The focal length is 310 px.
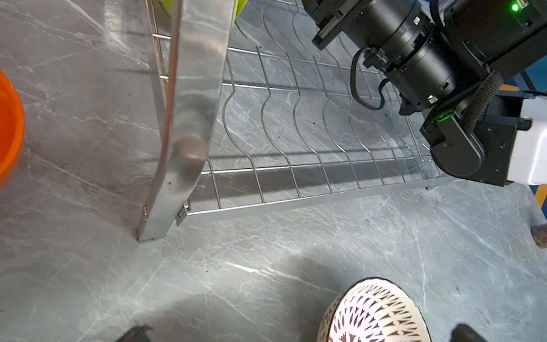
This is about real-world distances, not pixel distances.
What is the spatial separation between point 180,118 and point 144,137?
6.57 inches

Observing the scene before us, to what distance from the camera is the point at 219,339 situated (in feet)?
0.81

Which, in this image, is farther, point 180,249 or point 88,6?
point 88,6

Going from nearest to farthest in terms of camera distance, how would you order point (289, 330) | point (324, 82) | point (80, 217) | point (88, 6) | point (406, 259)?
point (80, 217), point (289, 330), point (88, 6), point (406, 259), point (324, 82)

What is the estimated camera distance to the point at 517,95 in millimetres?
254

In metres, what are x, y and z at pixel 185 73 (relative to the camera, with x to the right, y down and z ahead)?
(-0.033, -0.035, 0.121)

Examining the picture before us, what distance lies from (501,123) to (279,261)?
0.720 feet

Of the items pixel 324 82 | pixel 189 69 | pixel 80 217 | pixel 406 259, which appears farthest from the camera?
pixel 324 82

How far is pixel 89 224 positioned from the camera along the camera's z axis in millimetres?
239

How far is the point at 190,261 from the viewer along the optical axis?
258 millimetres

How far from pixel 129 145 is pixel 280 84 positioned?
0.611 feet

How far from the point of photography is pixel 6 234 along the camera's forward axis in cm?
21.8

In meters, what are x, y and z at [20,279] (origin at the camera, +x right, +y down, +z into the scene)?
(-0.158, 0.064, 0.212)

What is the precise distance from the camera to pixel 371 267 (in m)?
0.34

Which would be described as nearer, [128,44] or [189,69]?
[189,69]

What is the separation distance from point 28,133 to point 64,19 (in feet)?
0.36

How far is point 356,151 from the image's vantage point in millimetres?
396

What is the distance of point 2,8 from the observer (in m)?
0.27

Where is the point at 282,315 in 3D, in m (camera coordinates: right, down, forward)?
(0.010, 0.119, 0.275)

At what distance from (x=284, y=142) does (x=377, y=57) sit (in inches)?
5.22

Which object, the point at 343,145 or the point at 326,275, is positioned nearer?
the point at 326,275

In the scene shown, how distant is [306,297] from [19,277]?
21.2 centimetres

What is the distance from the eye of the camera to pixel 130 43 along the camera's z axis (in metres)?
0.31
